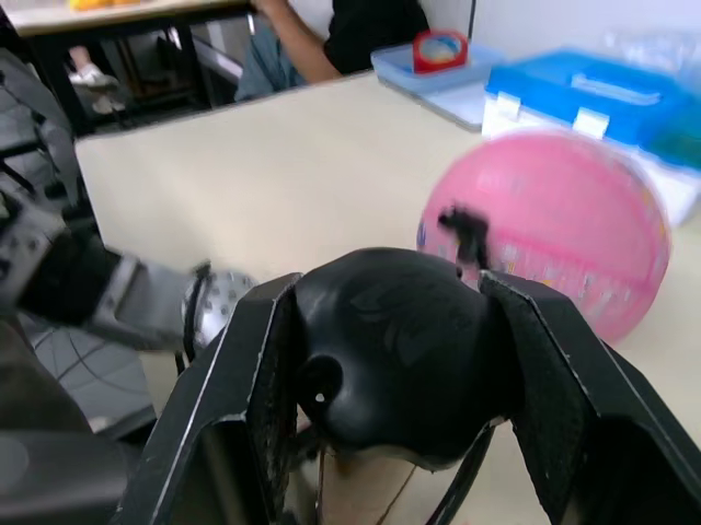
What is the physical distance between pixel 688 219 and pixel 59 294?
61.6 cm

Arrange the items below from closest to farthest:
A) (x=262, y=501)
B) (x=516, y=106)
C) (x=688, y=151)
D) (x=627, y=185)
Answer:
(x=262, y=501)
(x=627, y=185)
(x=688, y=151)
(x=516, y=106)

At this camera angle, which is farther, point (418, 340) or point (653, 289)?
point (653, 289)

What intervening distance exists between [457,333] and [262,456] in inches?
1.50

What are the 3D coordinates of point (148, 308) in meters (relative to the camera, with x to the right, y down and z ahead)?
(-0.141, 0.033, 0.291)

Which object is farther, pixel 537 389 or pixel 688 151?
pixel 688 151

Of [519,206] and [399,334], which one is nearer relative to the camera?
[399,334]

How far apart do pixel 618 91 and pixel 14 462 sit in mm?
768

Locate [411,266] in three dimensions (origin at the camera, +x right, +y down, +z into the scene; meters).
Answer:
(0.012, 0.001, 0.087)

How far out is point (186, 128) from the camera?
0.727m

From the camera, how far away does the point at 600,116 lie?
49.2 centimetres

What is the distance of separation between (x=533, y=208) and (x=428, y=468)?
0.735 ft

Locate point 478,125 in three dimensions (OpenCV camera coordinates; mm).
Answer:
(202, -219, 678)

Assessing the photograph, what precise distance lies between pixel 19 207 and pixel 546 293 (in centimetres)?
30.8

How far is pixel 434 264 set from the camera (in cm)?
8.9

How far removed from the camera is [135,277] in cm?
29.2

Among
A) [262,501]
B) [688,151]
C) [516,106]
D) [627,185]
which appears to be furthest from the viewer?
[516,106]

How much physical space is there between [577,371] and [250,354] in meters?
0.048

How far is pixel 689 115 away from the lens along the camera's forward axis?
481mm

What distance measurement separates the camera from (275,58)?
1.399 m

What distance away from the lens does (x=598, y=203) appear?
25.4 cm

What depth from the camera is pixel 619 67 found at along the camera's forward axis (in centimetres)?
59.4

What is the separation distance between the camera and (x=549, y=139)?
0.944 ft
